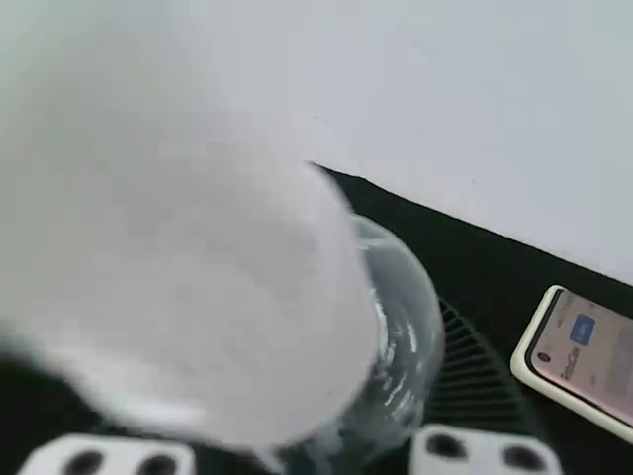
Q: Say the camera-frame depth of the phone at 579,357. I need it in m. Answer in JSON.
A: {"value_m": 0.196}
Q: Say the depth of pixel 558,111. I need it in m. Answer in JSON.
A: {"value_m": 0.276}
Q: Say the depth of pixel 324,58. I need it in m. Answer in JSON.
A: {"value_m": 0.338}
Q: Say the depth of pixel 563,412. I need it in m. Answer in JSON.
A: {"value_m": 0.179}
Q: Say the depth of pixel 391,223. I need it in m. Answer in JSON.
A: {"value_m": 0.298}
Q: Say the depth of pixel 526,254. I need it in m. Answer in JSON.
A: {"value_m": 0.277}
